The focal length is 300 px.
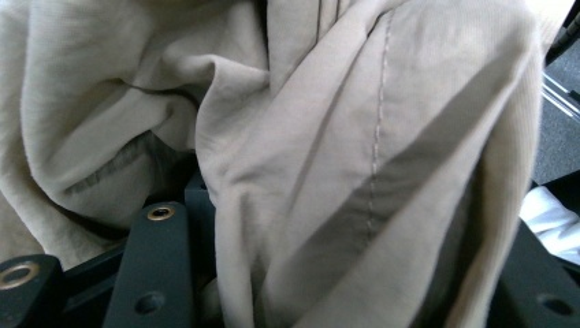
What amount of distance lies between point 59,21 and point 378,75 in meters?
0.07

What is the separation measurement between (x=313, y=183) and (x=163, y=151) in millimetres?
54

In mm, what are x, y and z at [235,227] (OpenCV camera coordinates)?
(-12, 14, 68)

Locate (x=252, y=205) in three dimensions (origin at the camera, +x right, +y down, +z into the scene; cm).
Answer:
(-0.9, 1.0, 6.9)

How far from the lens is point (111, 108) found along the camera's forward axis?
0.261 feet

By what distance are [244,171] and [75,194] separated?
5.3 centimetres

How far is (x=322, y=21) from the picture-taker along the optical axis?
68 mm

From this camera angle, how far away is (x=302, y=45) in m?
0.07

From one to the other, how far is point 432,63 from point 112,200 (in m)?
0.09

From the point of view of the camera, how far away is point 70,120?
0.07m

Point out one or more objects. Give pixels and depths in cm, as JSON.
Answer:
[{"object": "fabric", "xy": [328, 190], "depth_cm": 6.2}]

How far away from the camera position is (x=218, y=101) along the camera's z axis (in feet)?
0.24

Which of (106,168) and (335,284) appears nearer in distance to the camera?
(335,284)

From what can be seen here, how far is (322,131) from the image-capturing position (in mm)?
65

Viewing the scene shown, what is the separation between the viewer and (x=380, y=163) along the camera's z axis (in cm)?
6.0

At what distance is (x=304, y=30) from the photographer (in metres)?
0.07

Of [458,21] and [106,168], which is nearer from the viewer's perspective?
[458,21]

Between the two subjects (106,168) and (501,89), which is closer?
(501,89)
